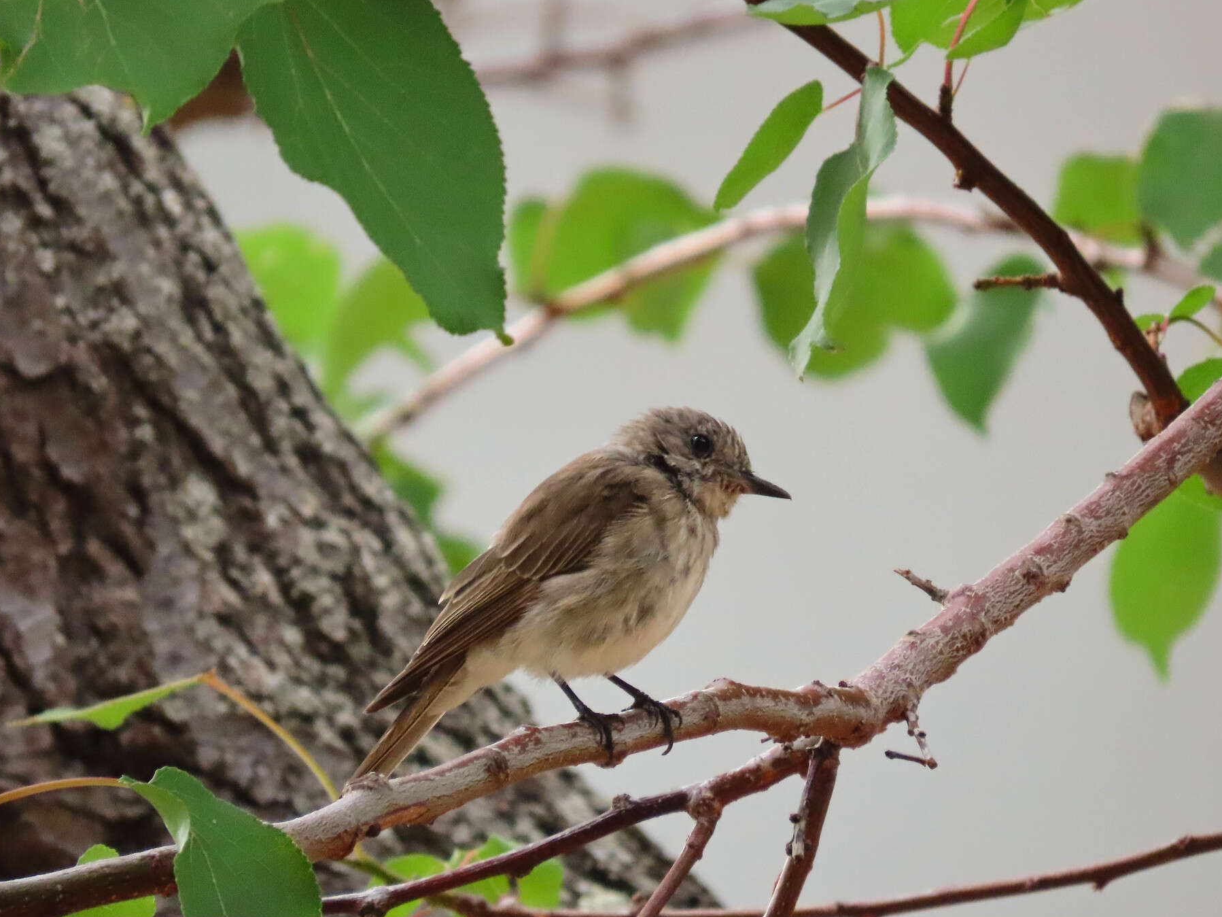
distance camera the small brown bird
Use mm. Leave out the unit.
465
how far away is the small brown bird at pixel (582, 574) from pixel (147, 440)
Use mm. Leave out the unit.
108
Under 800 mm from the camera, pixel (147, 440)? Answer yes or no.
yes
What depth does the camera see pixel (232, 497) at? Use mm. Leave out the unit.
488
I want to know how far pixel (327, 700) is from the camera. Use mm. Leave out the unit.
481
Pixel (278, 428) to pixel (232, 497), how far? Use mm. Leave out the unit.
24
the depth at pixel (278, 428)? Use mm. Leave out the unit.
503
